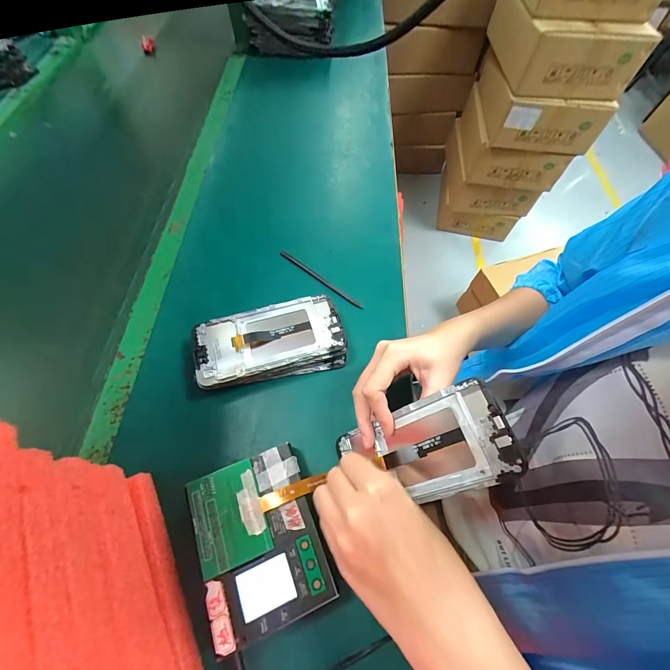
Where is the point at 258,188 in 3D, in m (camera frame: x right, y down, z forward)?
(-0.190, -0.366, 0.787)

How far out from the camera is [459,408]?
0.248m

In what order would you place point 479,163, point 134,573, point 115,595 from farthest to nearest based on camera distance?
point 479,163 → point 134,573 → point 115,595

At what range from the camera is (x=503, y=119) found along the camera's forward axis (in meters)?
0.984

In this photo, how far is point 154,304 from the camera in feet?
1.308

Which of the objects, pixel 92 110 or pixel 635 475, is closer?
pixel 635 475

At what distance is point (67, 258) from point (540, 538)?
98.6 cm

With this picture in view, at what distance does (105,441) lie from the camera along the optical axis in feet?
1.064

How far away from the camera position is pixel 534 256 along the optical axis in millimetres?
1095

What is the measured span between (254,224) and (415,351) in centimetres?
71.7

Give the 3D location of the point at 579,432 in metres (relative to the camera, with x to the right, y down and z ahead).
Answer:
(0.189, 0.076, 0.244)

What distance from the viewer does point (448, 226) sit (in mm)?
1425

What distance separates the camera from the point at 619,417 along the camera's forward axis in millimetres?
226

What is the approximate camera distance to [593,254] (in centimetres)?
30.0

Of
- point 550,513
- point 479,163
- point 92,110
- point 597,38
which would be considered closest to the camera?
point 550,513

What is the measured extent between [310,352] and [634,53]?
1.206 meters

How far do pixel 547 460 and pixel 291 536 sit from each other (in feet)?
0.744

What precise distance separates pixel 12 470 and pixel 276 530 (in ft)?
0.593

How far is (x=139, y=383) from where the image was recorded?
0.351 metres

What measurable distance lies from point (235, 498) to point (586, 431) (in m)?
0.287

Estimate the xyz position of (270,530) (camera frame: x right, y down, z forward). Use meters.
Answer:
(-0.054, 0.163, 0.262)

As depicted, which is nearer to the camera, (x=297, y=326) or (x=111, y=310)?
(x=297, y=326)
